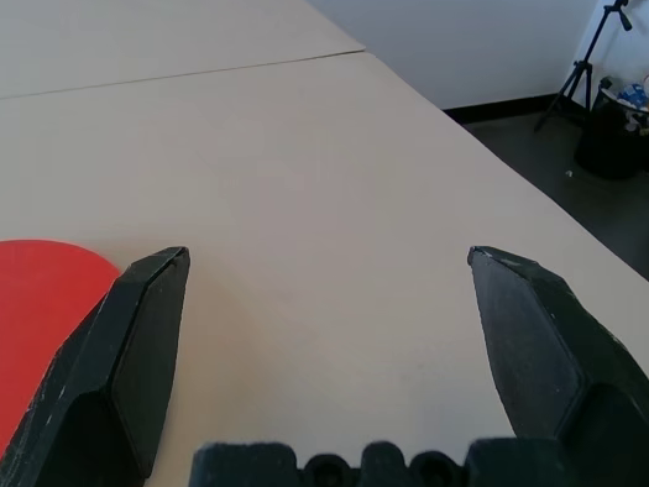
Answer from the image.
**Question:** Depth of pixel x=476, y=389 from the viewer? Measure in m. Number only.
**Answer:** 0.201

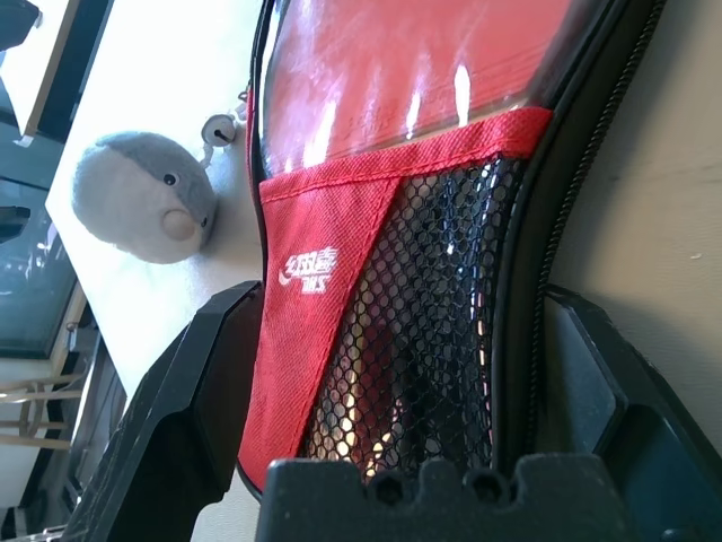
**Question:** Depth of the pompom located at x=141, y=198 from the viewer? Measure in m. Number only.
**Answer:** 0.234

